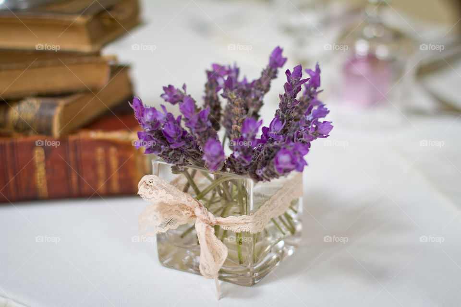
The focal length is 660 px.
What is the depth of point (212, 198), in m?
0.418
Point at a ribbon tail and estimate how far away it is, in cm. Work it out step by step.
Position in the image: (210, 251)
Edges: (204, 222), (218, 297)
Size in the image = √((218 - 204)² + (297 - 222)²) = 76 px
True size ≈ 4.6 cm
Distance = focal length × true size / size in the image = 660 × 4.6 / 76 = 39.9 cm
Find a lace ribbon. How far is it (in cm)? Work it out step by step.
Position in the image: (204, 220)
Edges: (139, 217), (285, 211)
Size in the image = √((285 - 139)² + (217 - 211)²) = 146 px
True size ≈ 9.0 cm
Distance = focal length × true size / size in the image = 660 × 9.0 / 146 = 40.7 cm
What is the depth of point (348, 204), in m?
0.520
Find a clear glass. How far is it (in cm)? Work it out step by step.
Position in the image: (229, 204)
Edges: (152, 171), (295, 247)
Size in the image = √((295 - 152)² + (247 - 171)²) = 162 px
True size ≈ 10.2 cm
Distance = focal length × true size / size in the image = 660 × 10.2 / 162 = 41.6 cm
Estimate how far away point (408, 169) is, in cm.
57.2
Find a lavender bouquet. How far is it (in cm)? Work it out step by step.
Position in the image: (241, 166)
Edges: (220, 277), (277, 47)
Size in the image = √((277 - 220)² + (277 - 47)²) = 237 px
True size ≈ 14.6 cm
Distance = focal length × true size / size in the image = 660 × 14.6 / 237 = 40.7 cm
